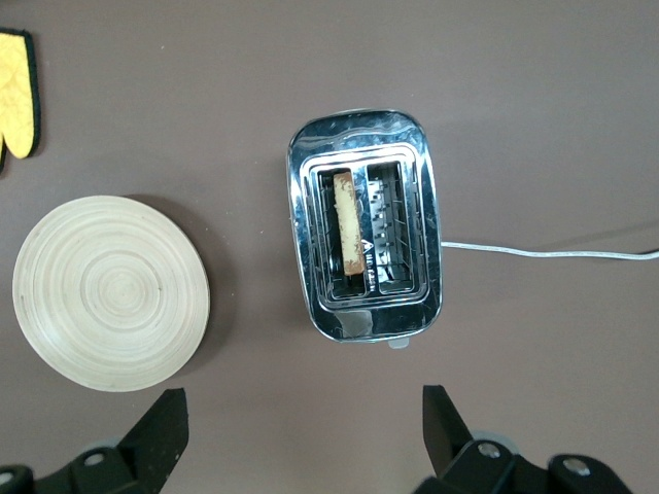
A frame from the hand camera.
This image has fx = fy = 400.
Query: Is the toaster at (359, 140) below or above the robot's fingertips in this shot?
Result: above
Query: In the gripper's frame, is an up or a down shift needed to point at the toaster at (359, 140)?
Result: up
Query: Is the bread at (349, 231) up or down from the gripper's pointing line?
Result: up
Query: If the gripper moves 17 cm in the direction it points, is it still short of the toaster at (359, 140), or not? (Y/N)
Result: Y
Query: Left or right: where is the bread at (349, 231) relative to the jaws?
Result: right
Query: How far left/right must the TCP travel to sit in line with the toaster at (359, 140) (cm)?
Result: right: 4.2 cm
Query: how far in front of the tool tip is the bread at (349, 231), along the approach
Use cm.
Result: approx. 28.0 cm
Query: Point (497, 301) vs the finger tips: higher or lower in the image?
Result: higher
